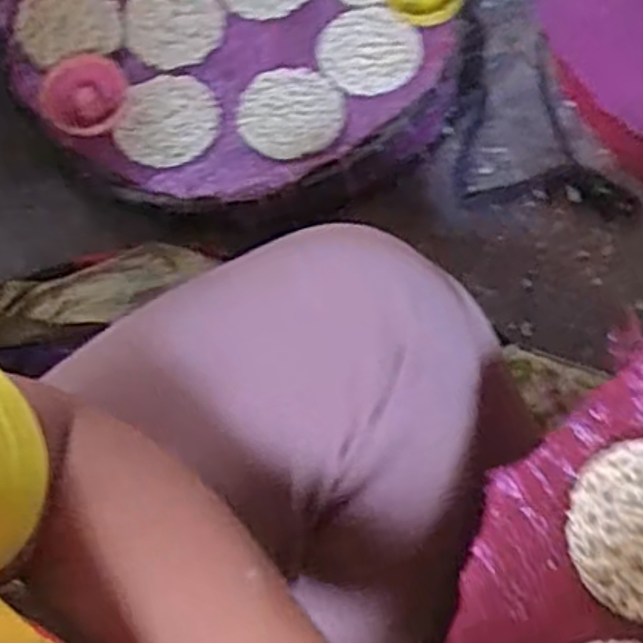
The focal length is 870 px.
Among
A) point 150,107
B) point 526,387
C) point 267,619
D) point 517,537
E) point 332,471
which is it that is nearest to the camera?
point 267,619

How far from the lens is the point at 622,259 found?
64.9 centimetres

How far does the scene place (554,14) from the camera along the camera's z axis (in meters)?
0.705

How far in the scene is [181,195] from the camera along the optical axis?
0.635 metres

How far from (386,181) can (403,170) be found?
16 millimetres

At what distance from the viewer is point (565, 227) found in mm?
659

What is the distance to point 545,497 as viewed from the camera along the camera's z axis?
0.391 metres

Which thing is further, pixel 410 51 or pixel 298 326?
pixel 410 51

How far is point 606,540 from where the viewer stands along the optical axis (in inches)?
14.96

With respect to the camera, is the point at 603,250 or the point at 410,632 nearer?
the point at 410,632

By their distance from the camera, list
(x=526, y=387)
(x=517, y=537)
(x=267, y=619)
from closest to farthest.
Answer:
1. (x=267, y=619)
2. (x=517, y=537)
3. (x=526, y=387)

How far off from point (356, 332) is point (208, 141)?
0.262m

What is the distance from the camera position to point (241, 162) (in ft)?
2.083

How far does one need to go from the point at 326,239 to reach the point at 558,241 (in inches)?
9.98

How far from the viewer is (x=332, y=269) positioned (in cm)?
46.8

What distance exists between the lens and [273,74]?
65.4cm

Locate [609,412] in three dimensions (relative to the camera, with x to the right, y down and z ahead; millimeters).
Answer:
(135, 42, 403)

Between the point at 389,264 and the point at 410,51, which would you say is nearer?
the point at 389,264

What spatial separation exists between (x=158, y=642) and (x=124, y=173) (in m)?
0.389

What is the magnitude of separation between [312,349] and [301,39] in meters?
0.316

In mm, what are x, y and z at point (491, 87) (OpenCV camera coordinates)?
(136, -189, 686)

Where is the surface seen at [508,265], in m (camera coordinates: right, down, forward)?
(0.142, -0.042, 0.657)

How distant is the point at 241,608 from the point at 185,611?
2.1cm
